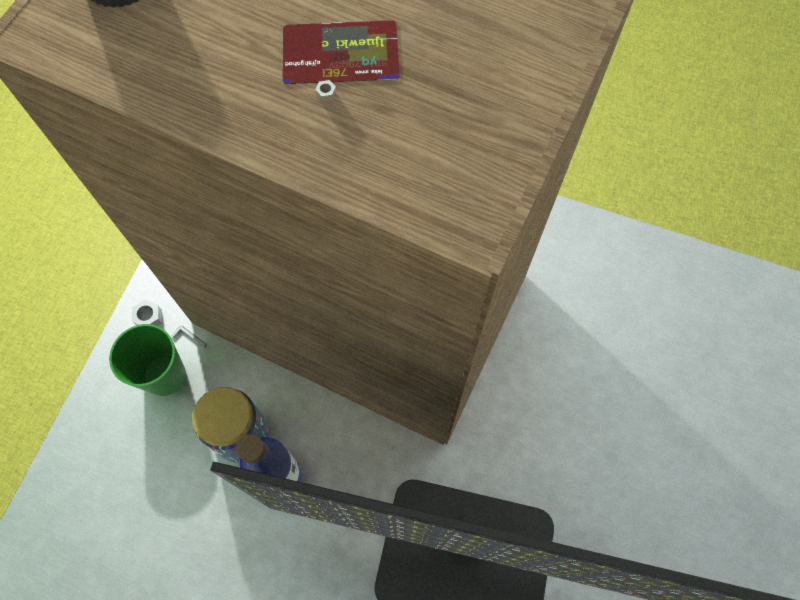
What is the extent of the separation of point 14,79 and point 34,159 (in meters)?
1.542

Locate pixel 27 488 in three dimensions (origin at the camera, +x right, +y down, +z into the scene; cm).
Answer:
(-51.8, 26.2, 104.4)

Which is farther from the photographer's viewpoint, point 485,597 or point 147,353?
point 147,353

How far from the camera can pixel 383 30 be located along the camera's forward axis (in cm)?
56.8

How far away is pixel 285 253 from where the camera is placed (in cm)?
64.6

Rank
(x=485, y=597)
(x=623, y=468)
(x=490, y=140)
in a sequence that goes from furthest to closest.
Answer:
1. (x=623, y=468)
2. (x=485, y=597)
3. (x=490, y=140)

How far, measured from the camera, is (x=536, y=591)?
3.230 feet

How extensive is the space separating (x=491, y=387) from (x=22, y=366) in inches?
47.83

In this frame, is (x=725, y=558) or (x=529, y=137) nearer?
(x=529, y=137)

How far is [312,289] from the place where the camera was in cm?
70.1

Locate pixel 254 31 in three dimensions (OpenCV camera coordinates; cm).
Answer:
(-11.0, -20.3, 56.9)

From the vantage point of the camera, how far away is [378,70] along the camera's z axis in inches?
21.84

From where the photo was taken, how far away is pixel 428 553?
1002mm

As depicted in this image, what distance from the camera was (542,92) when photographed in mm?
548

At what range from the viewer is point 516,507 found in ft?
3.357

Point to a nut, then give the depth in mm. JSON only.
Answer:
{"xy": [146, 307], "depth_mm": 1129}

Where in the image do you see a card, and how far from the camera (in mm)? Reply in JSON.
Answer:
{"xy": [340, 52], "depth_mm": 561}

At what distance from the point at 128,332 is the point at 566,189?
4.097 ft

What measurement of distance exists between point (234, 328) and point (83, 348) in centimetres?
91.9
